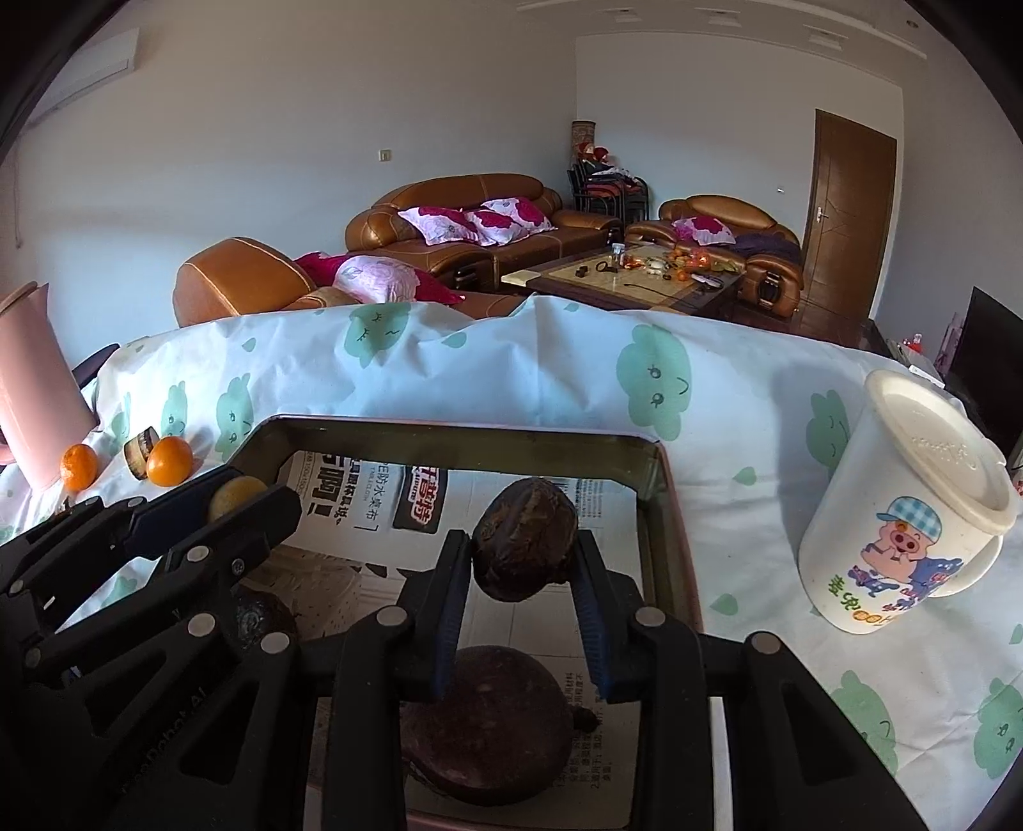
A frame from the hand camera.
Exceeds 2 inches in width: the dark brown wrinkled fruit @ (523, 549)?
No.

